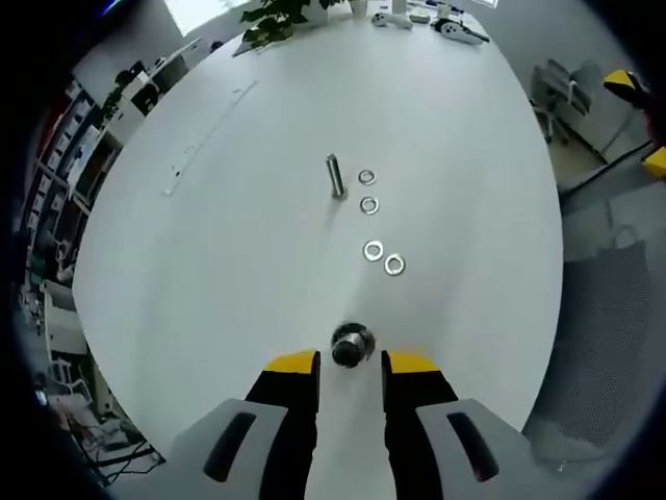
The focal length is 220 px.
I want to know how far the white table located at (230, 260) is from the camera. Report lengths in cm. Its depth is about 21.9 centimeters.
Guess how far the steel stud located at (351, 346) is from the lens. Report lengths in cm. 12.3 centimeters.
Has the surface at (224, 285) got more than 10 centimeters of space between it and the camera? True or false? true
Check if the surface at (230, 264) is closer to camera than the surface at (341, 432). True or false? false
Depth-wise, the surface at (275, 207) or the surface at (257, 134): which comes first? It looks like the surface at (275, 207) is nearer.
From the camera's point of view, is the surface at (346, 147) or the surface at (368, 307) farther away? the surface at (346, 147)
